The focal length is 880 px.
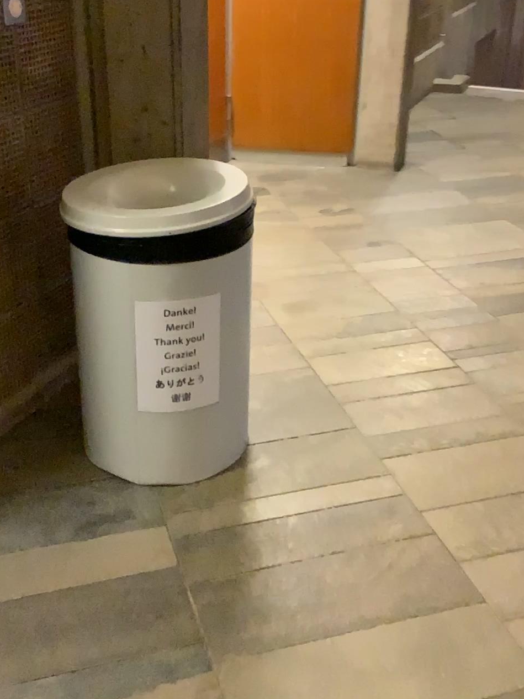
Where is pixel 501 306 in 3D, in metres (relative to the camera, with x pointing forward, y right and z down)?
(3.19, 0.86, -0.16)

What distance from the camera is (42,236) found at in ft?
7.96

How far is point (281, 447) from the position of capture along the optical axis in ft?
7.85

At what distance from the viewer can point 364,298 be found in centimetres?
325

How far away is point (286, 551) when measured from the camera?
6.67 ft

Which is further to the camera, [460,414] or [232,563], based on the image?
[460,414]

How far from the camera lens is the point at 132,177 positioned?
221 cm

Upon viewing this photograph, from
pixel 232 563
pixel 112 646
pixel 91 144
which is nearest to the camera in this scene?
pixel 112 646

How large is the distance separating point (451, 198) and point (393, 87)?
69 centimetres

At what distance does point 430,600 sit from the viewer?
1.90 meters

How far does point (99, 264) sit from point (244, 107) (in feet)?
9.73

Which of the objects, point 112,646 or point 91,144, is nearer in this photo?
point 112,646

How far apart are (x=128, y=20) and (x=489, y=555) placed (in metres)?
1.58

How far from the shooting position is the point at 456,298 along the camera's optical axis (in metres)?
3.25

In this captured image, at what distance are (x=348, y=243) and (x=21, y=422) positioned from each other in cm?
176

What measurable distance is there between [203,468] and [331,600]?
50 cm

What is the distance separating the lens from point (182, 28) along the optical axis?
2296 mm

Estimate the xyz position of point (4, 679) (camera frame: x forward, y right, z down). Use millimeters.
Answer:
(1690, -485, 620)

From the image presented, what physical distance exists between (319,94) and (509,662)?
11.4 ft

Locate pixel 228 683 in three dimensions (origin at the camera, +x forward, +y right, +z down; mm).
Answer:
(1697, -64, 628)

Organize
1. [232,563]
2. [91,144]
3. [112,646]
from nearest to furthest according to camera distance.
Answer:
[112,646] → [232,563] → [91,144]

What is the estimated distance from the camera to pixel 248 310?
3097mm
